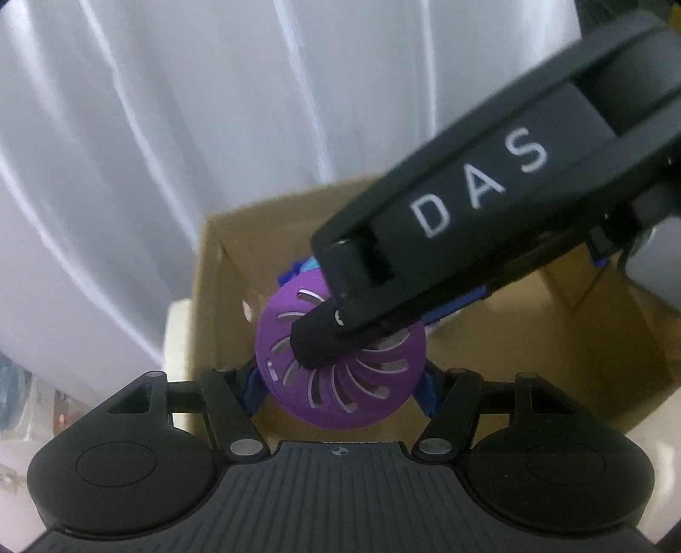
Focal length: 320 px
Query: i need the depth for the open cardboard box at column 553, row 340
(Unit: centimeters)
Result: 21.0cm
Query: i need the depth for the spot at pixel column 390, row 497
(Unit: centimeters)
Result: 4.4cm
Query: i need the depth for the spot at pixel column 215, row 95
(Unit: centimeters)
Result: 23.1cm
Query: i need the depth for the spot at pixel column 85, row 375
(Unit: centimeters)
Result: 35.4cm
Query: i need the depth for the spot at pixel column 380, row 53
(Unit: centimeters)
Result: 26.3cm
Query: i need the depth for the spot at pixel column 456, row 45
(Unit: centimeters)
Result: 27.5cm
